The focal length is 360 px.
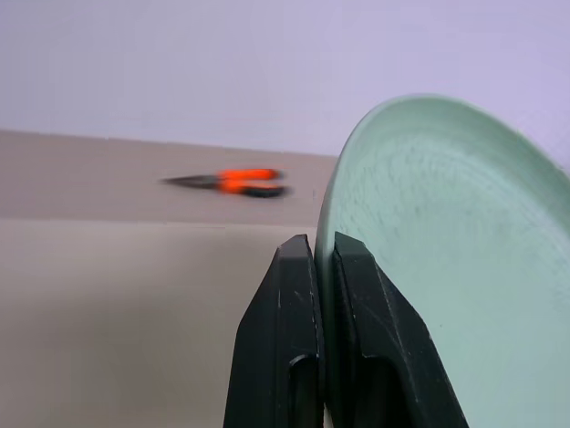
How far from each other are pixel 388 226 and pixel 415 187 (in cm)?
2.9

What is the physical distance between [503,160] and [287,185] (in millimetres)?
347

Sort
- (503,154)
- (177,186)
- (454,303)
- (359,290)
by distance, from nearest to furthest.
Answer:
(359,290), (454,303), (503,154), (177,186)

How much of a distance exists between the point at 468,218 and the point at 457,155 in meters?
0.03

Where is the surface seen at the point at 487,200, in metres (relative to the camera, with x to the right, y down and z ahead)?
(0.101, -0.007, 0.179)

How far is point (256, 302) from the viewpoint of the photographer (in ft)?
0.23

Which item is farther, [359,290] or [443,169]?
[443,169]

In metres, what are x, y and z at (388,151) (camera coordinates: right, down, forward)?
(0.043, -0.026, 0.150)

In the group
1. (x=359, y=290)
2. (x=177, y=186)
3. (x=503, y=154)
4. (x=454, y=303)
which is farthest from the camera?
(x=177, y=186)

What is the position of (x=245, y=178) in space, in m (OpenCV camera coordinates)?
(-0.054, -0.050, 0.504)

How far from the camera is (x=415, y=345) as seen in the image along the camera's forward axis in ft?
0.20

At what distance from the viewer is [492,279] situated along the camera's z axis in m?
0.16

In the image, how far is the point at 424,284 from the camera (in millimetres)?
132

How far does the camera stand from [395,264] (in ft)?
0.42

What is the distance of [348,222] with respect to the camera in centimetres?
12.3

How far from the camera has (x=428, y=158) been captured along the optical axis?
0.538 feet

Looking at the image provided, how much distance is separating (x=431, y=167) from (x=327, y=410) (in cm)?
12.6

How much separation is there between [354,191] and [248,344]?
0.08 metres

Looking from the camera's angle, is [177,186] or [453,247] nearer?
[453,247]

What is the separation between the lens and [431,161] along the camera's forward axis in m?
0.17

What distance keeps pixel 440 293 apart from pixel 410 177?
0.162 feet

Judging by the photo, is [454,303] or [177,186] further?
[177,186]

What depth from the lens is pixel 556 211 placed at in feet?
0.66
